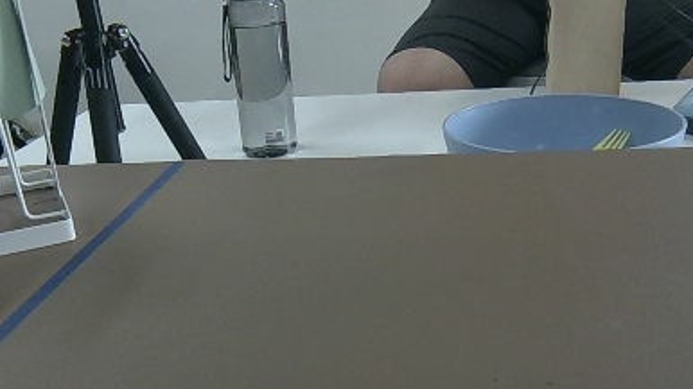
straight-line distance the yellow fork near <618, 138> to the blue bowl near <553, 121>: 62 mm.
